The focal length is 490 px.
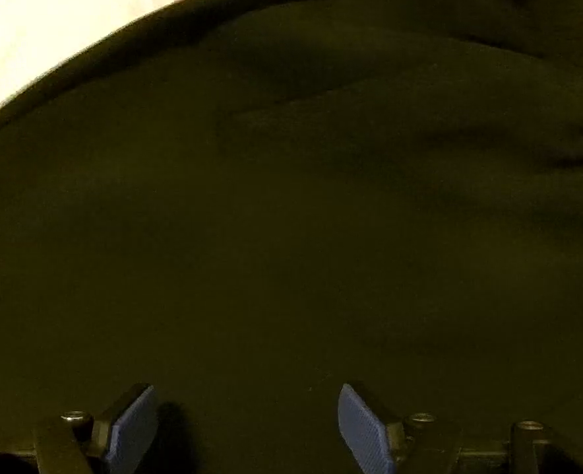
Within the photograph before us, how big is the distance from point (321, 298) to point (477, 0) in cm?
16.2

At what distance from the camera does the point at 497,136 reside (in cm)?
19.4

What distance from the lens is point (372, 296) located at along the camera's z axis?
0.165 meters

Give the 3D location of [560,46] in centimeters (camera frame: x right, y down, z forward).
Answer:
(13.6, -9.8, 20.6)

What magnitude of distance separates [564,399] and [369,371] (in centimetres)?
7.5

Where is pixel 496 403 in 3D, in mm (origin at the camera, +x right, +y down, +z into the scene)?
(69, 53, 145)

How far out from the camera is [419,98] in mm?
194

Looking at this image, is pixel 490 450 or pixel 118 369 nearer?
pixel 490 450

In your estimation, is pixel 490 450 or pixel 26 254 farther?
pixel 26 254

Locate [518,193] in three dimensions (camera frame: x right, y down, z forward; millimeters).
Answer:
(94, -20, 188)

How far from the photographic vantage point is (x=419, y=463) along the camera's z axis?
0.078m

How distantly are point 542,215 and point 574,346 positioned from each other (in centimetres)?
5.4

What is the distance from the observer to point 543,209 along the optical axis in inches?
7.31

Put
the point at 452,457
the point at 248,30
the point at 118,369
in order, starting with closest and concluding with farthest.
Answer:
the point at 452,457
the point at 118,369
the point at 248,30

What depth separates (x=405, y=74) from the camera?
0.199 metres

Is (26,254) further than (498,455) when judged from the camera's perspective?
Yes

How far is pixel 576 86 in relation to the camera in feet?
0.656

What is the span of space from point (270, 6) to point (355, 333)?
0.153 metres

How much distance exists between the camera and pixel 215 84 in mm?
212

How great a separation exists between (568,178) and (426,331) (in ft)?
0.327

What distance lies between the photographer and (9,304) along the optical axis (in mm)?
163

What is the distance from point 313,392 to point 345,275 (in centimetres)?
4.2

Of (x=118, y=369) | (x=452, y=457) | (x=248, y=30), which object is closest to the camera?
(x=452, y=457)
